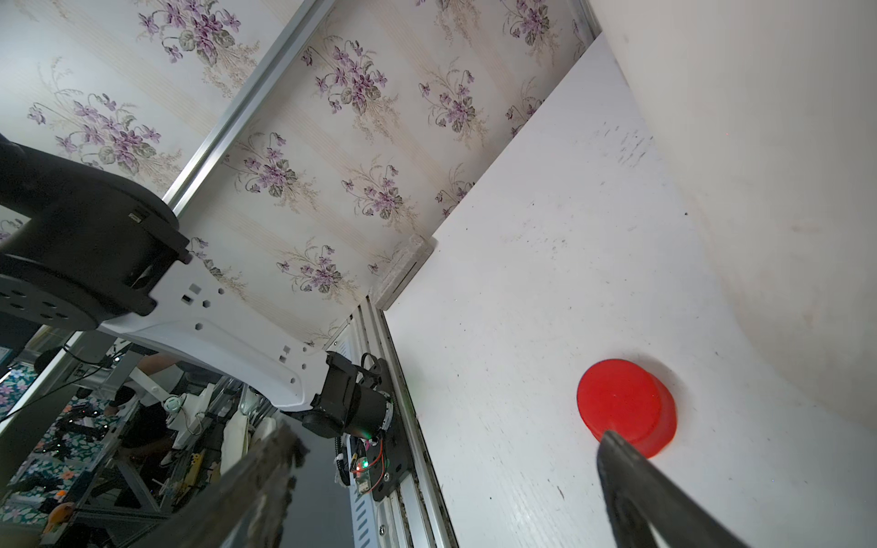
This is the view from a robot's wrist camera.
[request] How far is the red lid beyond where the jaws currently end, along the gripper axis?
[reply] 11.6 centimeters more.
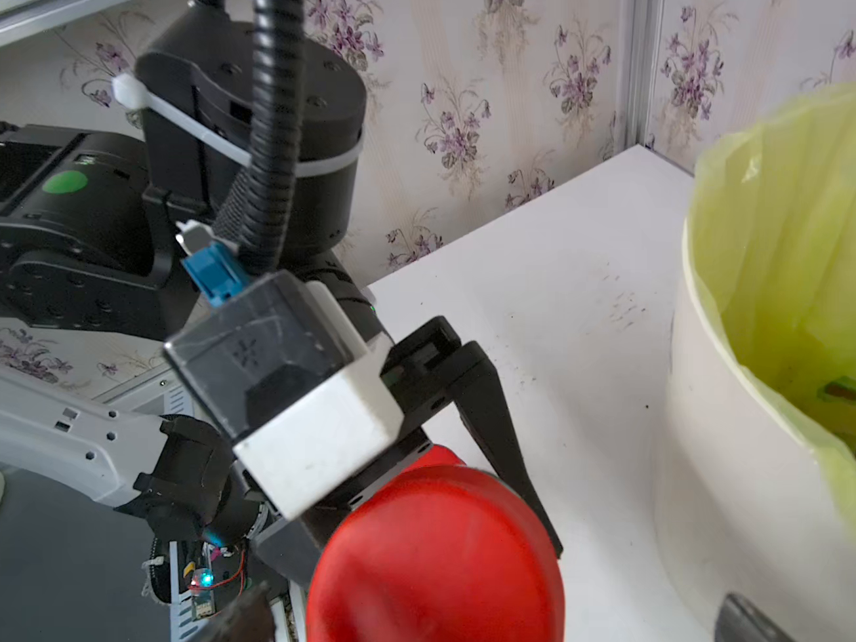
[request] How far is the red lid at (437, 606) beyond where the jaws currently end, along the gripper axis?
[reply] 1.1 centimeters more.
